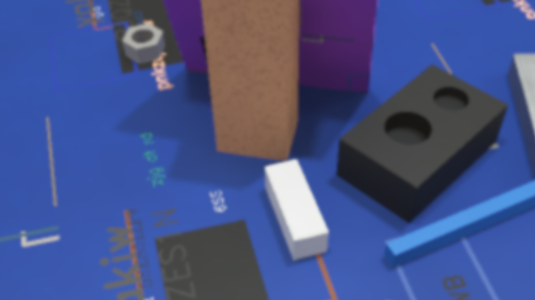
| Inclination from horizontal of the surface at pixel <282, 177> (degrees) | 1 |
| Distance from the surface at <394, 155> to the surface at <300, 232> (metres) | 0.071 |
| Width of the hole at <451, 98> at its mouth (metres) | 0.021 |
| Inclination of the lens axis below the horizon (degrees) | 46 |
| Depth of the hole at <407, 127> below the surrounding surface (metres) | 0.013 |
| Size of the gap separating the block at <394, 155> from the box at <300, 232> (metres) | 0.025 |
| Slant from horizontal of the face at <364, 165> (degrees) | 89 |
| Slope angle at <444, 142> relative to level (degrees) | 0 |
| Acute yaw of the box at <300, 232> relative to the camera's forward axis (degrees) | 15 |
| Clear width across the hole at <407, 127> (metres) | 0.028 |
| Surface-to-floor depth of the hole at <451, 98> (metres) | 0.008 |
